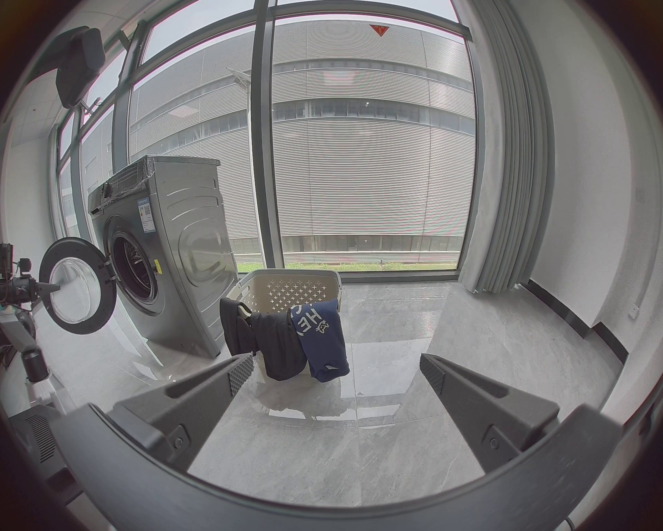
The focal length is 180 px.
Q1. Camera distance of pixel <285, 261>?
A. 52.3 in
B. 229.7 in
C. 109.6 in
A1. A

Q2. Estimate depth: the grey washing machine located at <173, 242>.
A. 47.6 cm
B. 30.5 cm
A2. A

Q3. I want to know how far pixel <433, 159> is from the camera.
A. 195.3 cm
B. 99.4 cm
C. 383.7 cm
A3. B

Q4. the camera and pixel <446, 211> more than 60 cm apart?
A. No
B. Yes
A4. B

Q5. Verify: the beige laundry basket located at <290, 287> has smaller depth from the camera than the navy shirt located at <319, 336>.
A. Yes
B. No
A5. B

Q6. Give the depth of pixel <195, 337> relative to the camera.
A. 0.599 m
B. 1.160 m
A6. A

